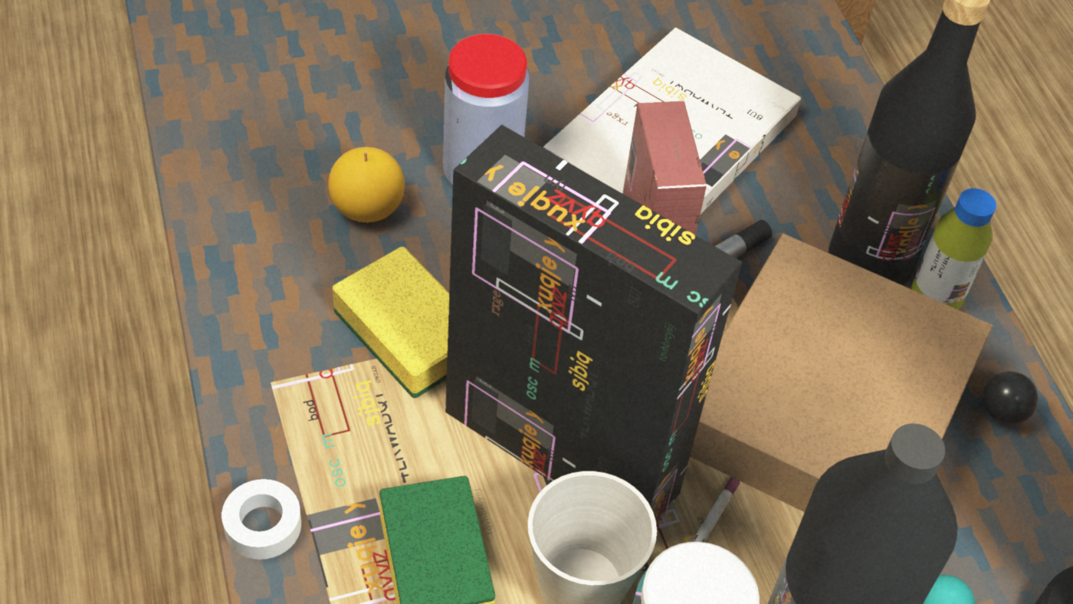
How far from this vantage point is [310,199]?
134.8 centimetres

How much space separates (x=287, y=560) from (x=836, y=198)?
594 mm

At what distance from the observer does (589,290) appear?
990 millimetres

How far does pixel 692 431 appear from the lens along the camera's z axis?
1.11 meters

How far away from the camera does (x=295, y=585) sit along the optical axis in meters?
1.12

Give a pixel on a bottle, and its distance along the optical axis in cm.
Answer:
(874, 528), 87.9 cm

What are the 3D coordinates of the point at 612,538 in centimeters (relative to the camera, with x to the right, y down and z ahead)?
(5.6, 17.3, 112.8)

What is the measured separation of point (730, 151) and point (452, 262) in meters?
0.41

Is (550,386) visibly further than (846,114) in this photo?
No

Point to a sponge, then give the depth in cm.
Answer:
(398, 318), 123.1 cm

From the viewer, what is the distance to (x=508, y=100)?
1.27 m

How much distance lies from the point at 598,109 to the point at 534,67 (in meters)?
0.10

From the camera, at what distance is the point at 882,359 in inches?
47.86

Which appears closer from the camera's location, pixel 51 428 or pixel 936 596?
pixel 936 596

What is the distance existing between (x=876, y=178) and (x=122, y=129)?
1361 millimetres

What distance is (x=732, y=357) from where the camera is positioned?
1207mm

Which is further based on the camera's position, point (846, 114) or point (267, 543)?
point (846, 114)

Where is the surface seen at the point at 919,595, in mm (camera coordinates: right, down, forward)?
(228, 175, 917)

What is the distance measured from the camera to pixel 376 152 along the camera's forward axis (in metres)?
1.31
